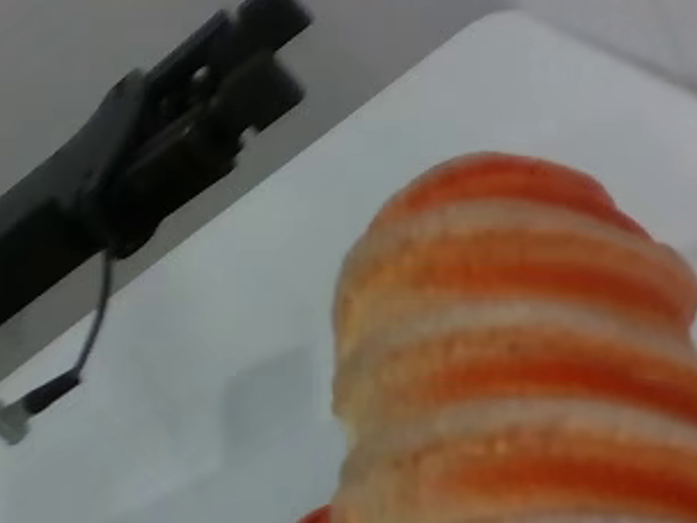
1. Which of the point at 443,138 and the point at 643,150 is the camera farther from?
The point at 443,138
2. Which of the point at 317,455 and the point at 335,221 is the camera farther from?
The point at 335,221
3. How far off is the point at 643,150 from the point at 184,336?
0.264 meters
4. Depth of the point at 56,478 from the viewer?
0.724 meters
